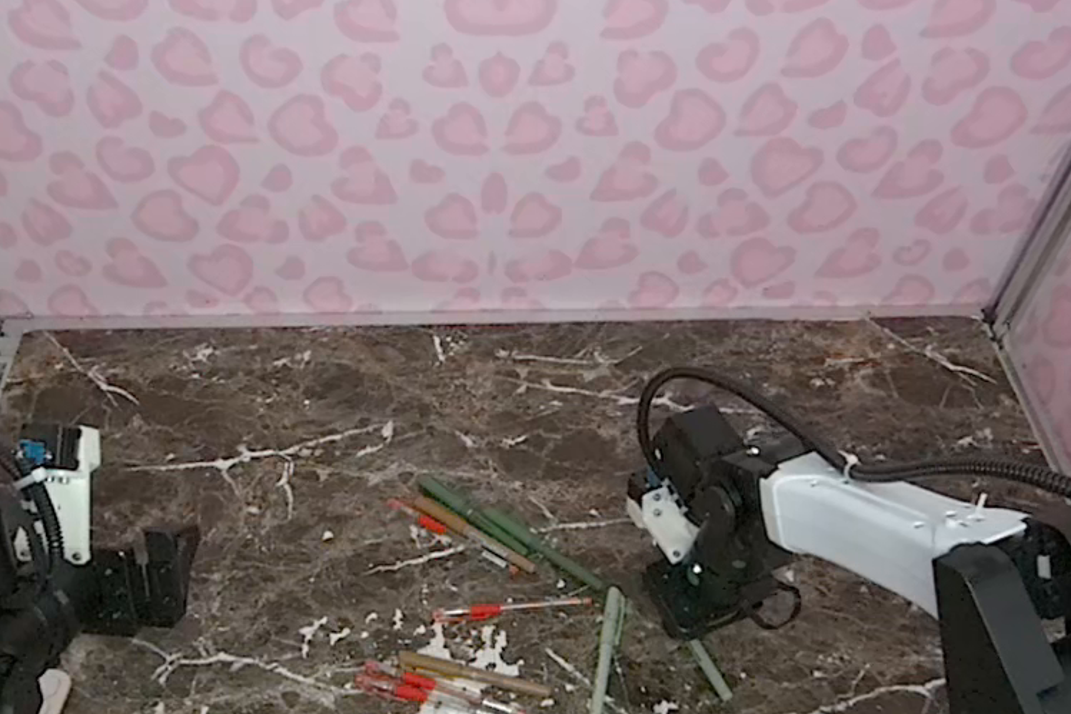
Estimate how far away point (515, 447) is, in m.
1.117
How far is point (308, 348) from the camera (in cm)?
121.0
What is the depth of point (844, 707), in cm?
93.6
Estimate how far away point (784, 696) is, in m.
0.942
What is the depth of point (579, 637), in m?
0.973
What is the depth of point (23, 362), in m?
1.206
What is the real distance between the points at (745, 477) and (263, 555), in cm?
49.8
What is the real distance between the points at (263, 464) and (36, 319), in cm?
36.9
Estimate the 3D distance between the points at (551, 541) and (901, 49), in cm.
57.6
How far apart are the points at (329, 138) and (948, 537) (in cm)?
72.8
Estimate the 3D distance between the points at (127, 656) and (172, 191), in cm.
48.3
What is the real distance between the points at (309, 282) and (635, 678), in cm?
57.7
